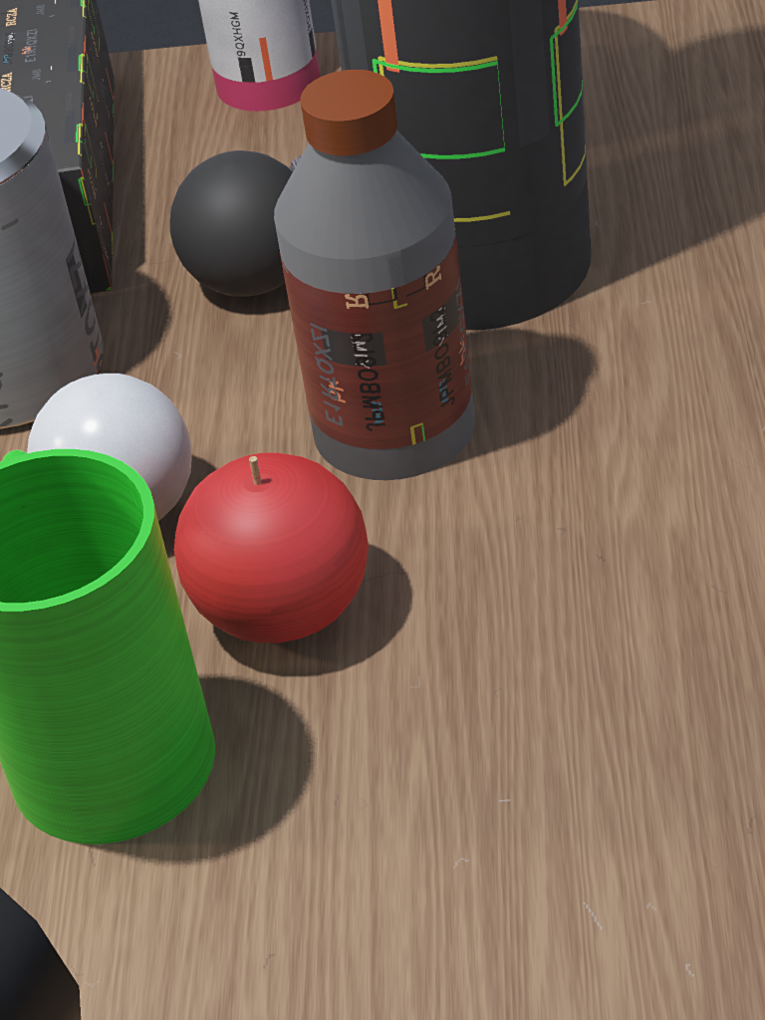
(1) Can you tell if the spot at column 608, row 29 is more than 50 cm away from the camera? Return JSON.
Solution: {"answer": true}
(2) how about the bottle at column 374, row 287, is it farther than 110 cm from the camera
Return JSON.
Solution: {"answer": false}
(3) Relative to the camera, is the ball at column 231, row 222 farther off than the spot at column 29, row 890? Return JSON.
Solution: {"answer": true}
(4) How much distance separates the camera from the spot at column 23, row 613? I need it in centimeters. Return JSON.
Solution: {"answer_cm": 55.5}
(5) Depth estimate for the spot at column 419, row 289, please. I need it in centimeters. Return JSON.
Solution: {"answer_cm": 67.7}
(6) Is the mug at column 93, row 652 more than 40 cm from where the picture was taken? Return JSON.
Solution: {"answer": true}
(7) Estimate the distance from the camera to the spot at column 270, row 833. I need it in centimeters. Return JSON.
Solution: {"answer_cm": 62.1}
